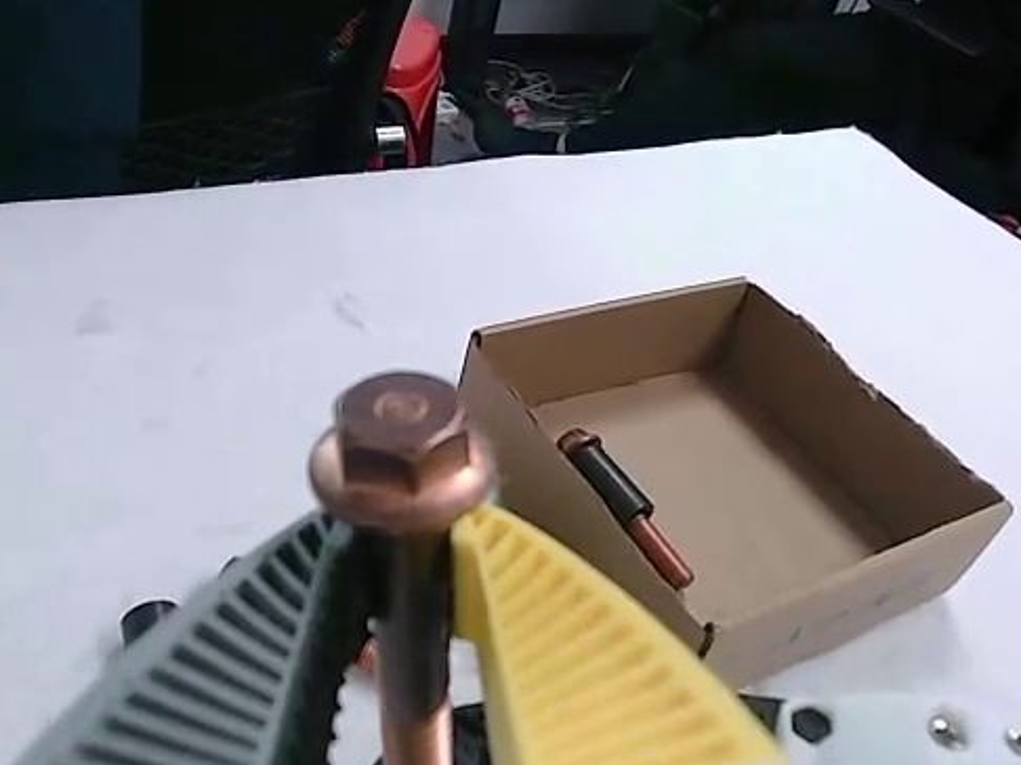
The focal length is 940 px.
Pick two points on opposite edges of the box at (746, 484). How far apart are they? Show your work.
True size: about 20.9 cm
Opposite edges: (539, 320), (904, 610)
Size in pixels = sqrt((904 - 539)^2 + (610 - 320)^2) = 466 px
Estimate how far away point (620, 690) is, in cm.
8.8
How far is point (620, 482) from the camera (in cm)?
42.4
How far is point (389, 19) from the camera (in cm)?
89.4
